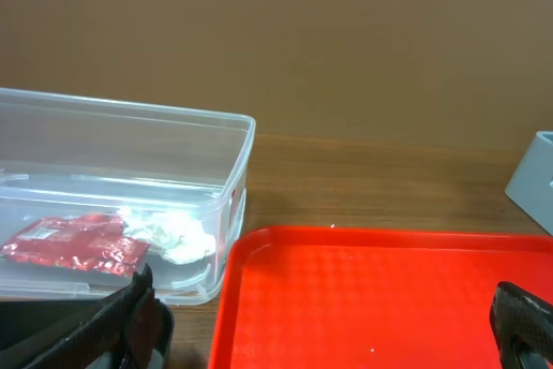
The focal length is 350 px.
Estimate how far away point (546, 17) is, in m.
0.565
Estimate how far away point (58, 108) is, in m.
0.377
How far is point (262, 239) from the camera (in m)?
0.359
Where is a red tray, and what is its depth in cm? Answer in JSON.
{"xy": [410, 295], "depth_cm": 32.7}
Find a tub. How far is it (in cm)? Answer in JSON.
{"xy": [122, 106], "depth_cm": 37.7}
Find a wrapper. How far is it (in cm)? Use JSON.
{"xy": [73, 244], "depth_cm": 28.7}
